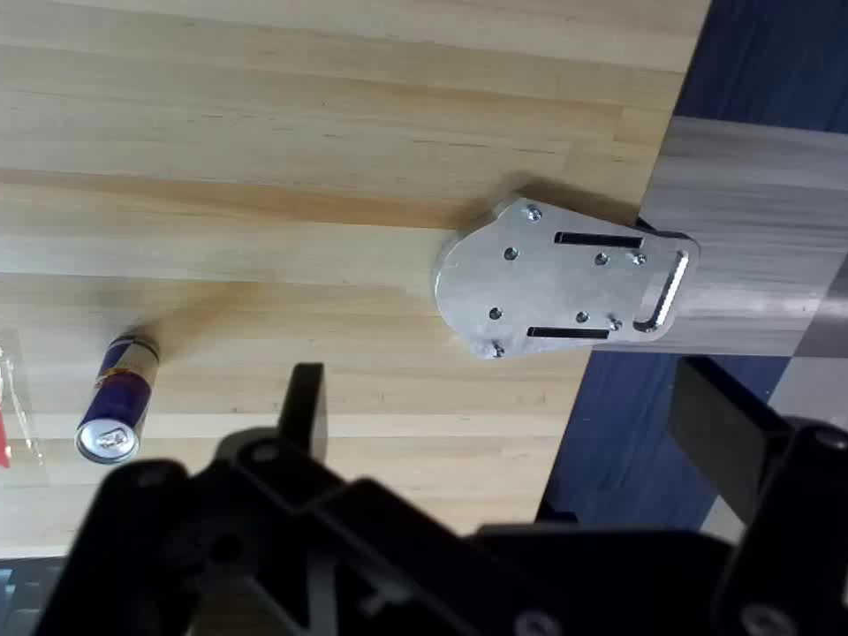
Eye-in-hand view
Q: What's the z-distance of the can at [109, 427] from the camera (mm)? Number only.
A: 546
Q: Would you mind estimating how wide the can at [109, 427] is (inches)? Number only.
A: 1.8
